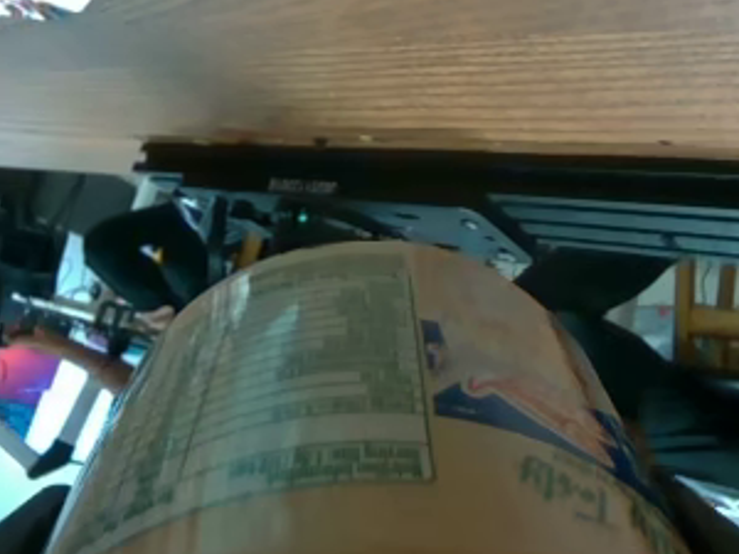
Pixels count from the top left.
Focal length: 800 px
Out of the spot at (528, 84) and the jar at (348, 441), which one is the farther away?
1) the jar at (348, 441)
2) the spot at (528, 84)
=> 2
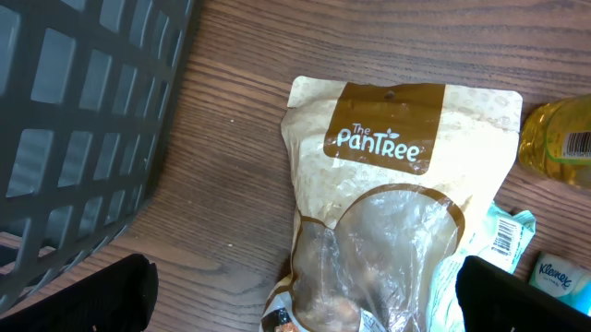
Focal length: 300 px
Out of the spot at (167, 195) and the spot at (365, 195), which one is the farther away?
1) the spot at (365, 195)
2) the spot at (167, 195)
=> 2
